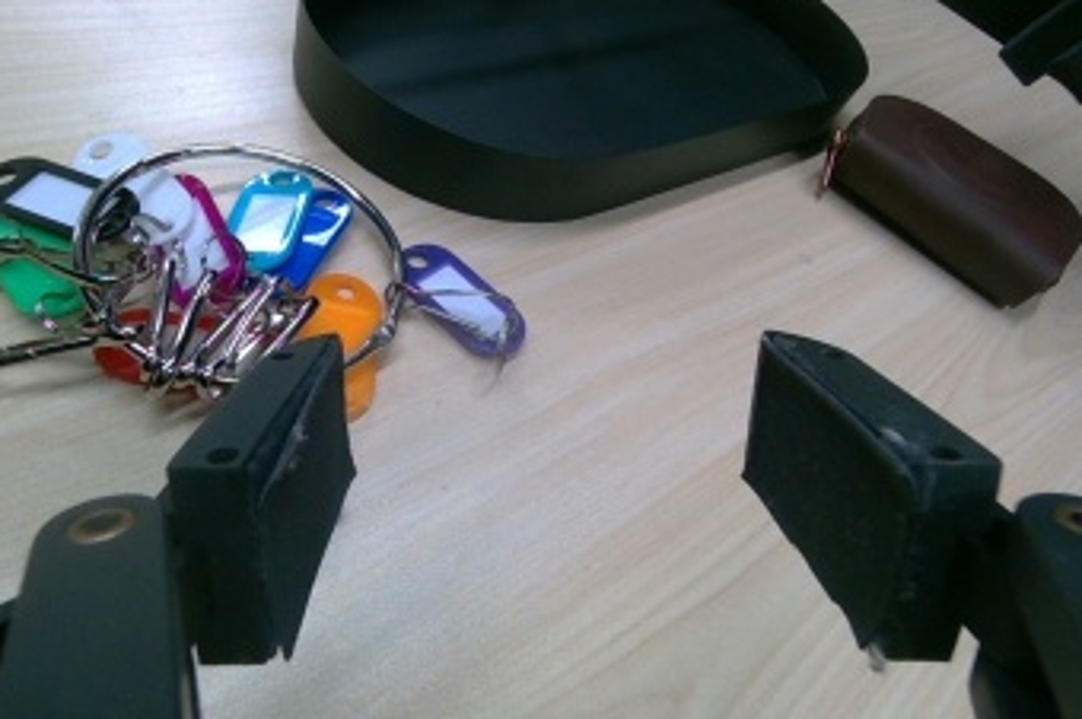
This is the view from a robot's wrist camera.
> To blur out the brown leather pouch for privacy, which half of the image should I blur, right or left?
right
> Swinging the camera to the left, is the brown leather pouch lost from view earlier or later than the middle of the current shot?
earlier
